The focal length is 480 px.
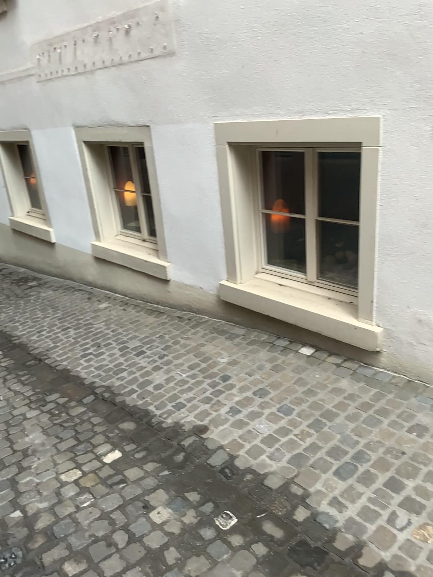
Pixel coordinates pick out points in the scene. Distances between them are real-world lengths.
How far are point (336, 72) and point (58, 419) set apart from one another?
252 cm

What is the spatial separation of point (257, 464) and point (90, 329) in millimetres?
2446

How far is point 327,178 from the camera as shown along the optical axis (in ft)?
11.4

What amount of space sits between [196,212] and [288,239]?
83 cm

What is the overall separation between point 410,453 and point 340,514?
482 mm

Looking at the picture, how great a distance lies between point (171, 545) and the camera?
190 cm

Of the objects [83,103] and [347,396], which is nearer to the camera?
[347,396]

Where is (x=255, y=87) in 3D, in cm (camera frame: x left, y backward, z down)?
(-24, -299, -121)

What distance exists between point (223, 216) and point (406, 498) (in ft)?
7.29

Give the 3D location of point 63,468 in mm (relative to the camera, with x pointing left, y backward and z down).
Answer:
(760, -2402, 931)

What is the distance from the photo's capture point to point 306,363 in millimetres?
3078

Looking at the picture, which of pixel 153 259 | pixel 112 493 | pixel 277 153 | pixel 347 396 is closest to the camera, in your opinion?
pixel 112 493

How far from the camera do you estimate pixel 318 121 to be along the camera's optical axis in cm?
270

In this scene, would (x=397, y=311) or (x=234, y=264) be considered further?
(x=234, y=264)

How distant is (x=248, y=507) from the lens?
206cm

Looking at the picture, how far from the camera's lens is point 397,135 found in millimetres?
2389

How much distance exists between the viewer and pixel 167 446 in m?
2.49

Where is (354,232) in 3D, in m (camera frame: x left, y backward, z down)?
(-0.99, -3.45, -0.36)

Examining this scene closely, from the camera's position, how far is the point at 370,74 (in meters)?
2.41

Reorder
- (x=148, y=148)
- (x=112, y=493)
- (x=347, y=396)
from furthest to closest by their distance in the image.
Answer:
1. (x=148, y=148)
2. (x=347, y=396)
3. (x=112, y=493)

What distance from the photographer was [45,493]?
223 centimetres

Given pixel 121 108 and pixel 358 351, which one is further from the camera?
pixel 121 108

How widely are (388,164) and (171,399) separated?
1.81m
